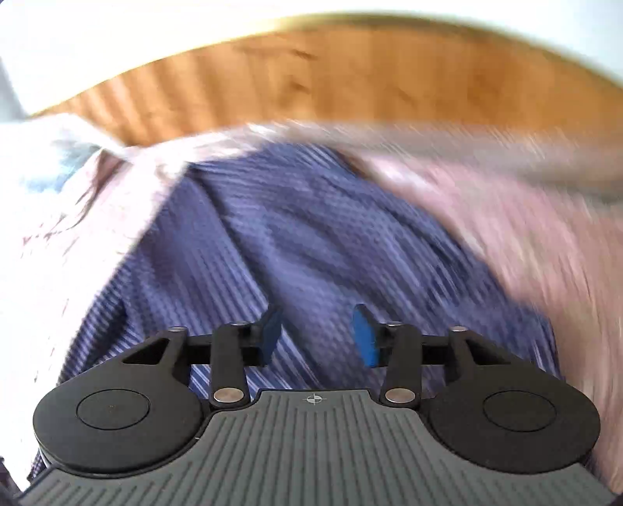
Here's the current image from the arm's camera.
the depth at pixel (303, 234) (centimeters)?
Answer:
Its depth is about 28 centimeters.
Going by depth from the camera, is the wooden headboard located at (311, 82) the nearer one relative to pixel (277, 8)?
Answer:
no
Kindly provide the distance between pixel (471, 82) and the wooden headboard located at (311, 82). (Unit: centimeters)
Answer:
The distance is about 29 centimeters.
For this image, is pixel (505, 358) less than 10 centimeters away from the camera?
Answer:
yes
